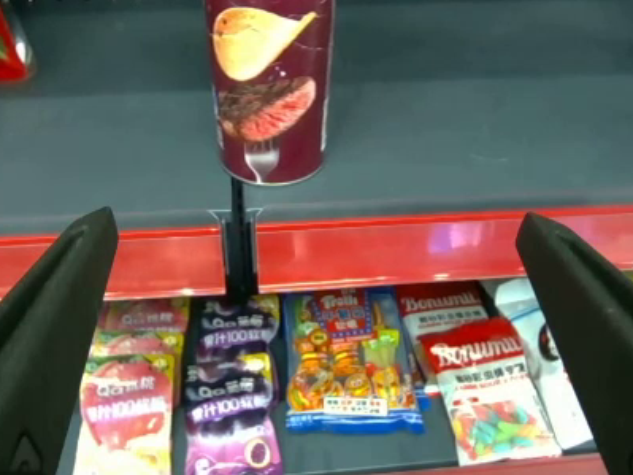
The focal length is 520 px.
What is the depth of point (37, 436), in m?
0.08
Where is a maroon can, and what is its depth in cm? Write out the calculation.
Pixel: (268, 61)
Edges: (213, 70), (329, 70)
Apparent size = 329 - 213 = 116 px
Actual size ≈ 5.7 cm
Depth = focal length × actual size / apparent size = 520 × 5.7 / 116 = 25.6 cm
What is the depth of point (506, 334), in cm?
70.1
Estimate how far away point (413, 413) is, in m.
0.62
